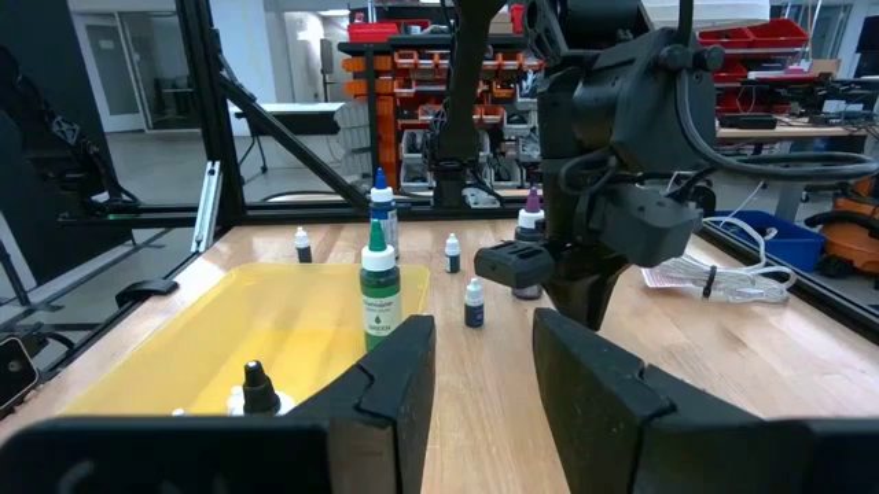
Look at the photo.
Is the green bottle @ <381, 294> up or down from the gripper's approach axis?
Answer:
It's down.
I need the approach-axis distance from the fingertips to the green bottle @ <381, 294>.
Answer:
It's 0.235 m.
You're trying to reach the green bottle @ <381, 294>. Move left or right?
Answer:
left
